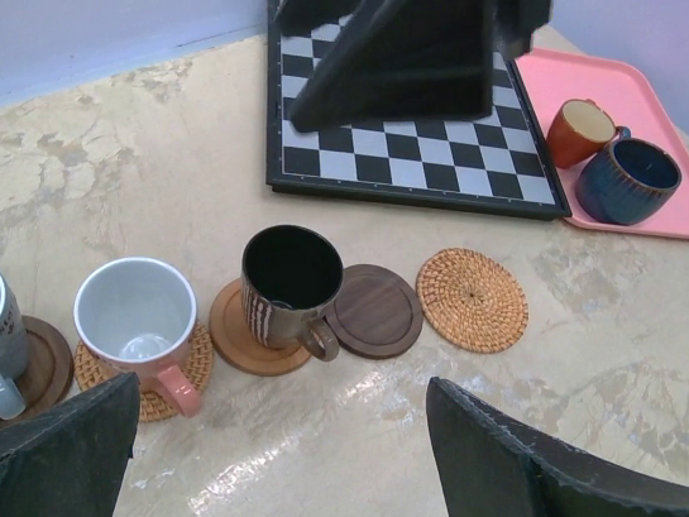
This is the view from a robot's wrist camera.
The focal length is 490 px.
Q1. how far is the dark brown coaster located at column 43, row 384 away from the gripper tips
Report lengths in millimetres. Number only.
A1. 261

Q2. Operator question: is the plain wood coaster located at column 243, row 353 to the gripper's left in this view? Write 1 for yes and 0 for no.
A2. 1

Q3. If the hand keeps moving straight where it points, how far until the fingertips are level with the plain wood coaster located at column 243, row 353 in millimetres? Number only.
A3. 145

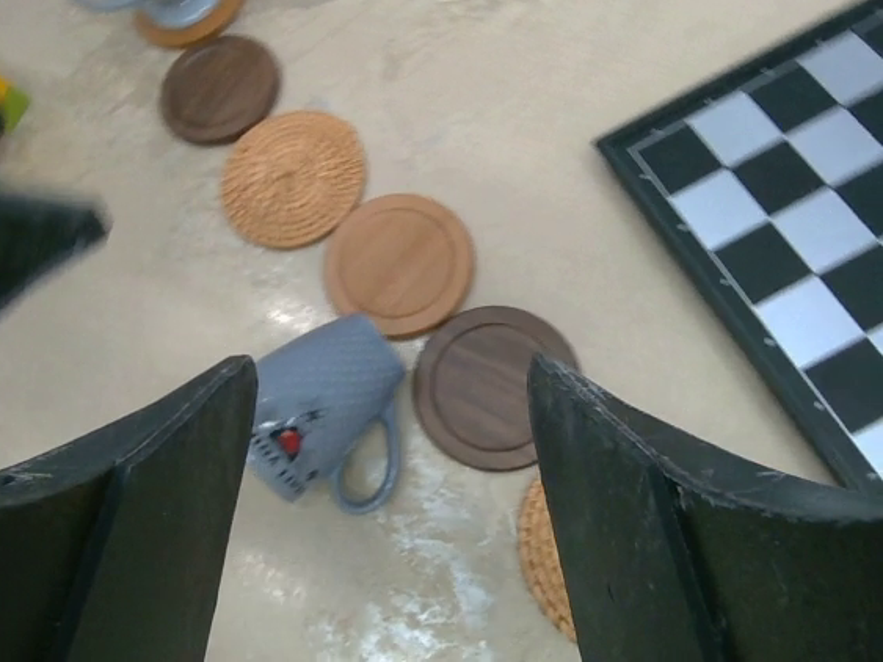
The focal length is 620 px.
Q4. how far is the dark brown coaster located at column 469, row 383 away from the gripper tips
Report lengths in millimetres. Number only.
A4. 193

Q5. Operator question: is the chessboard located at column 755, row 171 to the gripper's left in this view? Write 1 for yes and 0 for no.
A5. 0

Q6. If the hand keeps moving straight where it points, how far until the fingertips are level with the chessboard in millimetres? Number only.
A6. 179

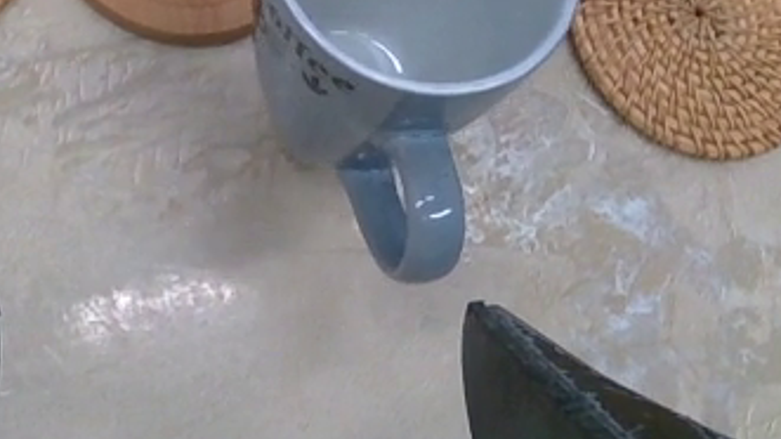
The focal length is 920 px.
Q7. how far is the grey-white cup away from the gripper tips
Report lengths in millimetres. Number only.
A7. 125

